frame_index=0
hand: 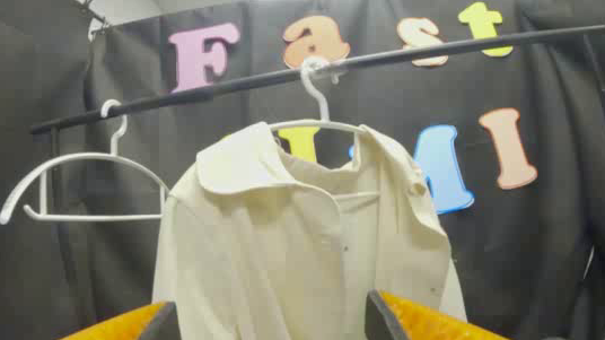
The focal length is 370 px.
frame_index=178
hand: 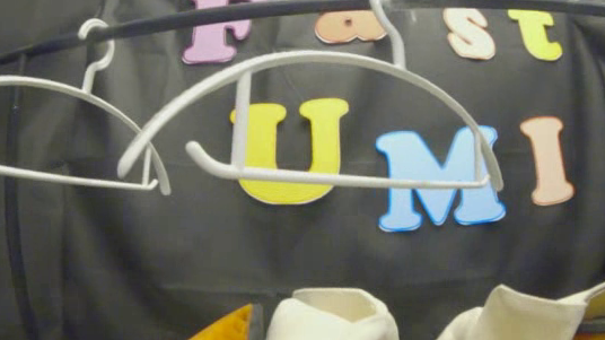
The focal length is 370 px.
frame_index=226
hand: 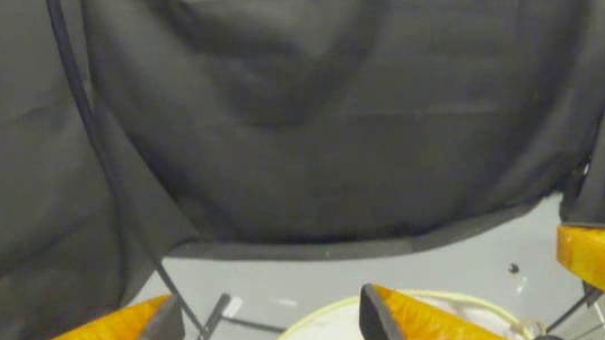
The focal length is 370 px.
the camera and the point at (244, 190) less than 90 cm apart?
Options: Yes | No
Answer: No
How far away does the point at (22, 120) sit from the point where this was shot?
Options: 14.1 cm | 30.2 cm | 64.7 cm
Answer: 64.7 cm
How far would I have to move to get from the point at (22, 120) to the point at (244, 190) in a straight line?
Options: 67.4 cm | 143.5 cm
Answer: 67.4 cm
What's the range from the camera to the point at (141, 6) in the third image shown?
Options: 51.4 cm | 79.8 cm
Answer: 79.8 cm
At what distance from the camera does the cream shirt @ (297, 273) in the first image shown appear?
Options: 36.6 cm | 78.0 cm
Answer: 36.6 cm
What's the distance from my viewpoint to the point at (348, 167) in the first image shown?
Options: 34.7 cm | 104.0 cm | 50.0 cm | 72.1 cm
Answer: 50.0 cm
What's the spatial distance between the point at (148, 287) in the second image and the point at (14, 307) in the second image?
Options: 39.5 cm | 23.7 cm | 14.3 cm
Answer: 39.5 cm
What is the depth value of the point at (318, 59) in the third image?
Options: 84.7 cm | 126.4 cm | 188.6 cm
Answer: 84.7 cm
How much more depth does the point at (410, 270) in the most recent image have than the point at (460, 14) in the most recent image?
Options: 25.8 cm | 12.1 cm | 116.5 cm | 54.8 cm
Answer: 25.8 cm
